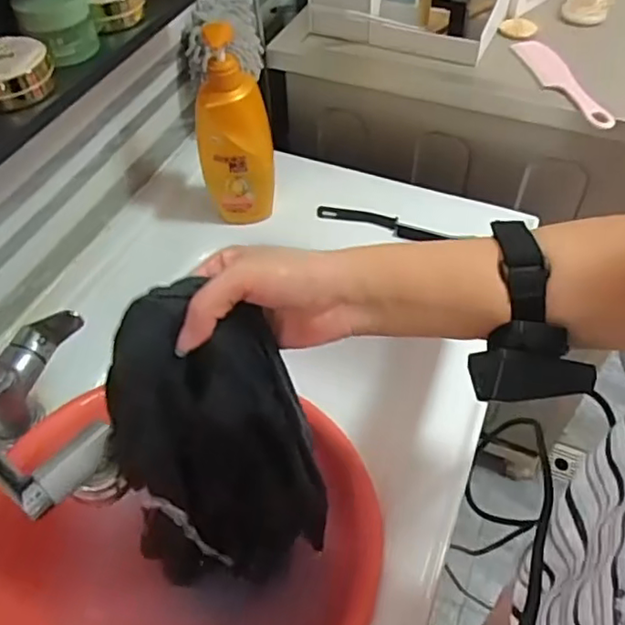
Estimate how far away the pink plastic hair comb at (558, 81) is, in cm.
78.2
